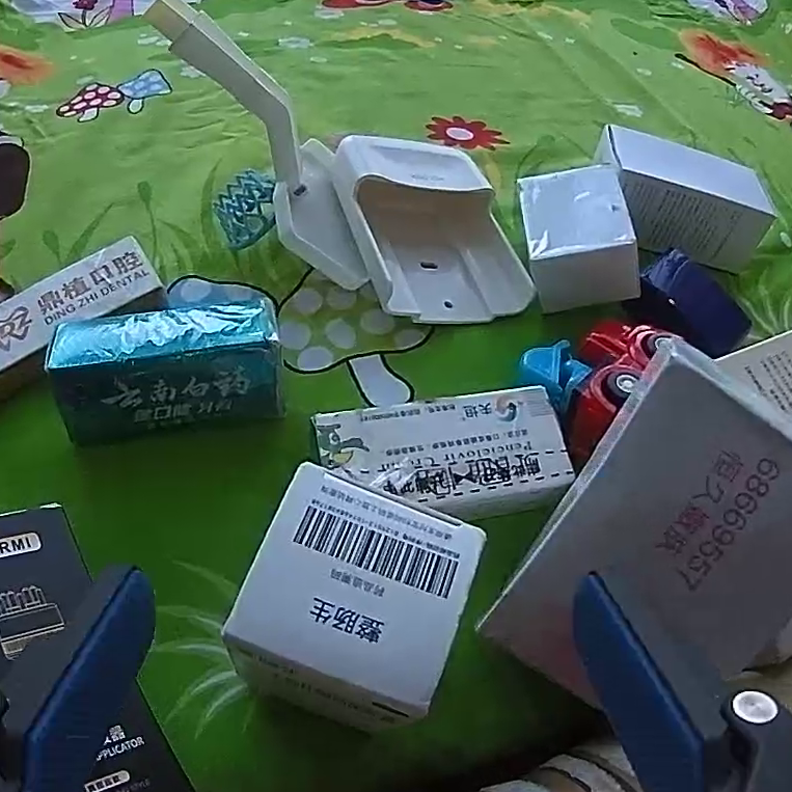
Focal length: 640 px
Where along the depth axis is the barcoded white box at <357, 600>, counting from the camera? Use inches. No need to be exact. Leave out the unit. 4
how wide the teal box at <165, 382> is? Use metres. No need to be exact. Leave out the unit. 0.04
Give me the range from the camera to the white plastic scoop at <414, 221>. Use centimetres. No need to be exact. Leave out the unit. 24
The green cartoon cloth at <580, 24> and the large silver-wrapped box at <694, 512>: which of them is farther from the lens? green cartoon cloth
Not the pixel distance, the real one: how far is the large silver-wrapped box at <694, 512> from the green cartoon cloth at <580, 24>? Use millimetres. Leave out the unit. 430
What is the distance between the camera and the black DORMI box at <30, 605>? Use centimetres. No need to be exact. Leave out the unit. 13
